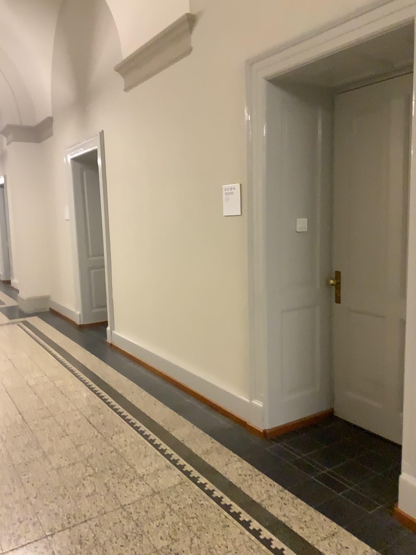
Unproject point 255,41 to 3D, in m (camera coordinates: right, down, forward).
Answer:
(0.31, -1.46, 2.93)

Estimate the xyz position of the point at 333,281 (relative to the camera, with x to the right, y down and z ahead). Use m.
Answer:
(0.92, 0.08, 3.34)

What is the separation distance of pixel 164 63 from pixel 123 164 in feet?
4.09

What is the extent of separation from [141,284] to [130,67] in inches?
83.9

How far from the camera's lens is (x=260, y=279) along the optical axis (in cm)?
305

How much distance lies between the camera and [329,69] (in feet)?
8.92

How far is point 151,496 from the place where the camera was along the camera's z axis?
2545 millimetres

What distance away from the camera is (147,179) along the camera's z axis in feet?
14.6

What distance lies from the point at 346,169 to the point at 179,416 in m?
2.18

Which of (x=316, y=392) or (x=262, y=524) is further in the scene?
(x=316, y=392)

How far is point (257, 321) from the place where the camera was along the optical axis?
124 inches

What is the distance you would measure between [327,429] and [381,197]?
1.64 metres

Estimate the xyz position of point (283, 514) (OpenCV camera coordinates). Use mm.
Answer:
(392, 1237, 2359)

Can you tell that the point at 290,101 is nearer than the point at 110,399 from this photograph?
Yes

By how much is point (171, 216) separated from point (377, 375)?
6.94ft

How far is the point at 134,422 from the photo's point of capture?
3.45 metres

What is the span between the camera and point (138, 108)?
4.50 meters

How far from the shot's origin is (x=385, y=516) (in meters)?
2.32

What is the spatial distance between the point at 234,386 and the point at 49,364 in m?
2.30

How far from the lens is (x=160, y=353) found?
14.7 ft

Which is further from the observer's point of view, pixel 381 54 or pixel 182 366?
pixel 182 366

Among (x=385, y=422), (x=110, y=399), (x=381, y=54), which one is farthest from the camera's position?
(x=110, y=399)

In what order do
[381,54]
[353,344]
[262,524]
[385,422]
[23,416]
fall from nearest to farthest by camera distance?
[262,524] → [381,54] → [385,422] → [353,344] → [23,416]
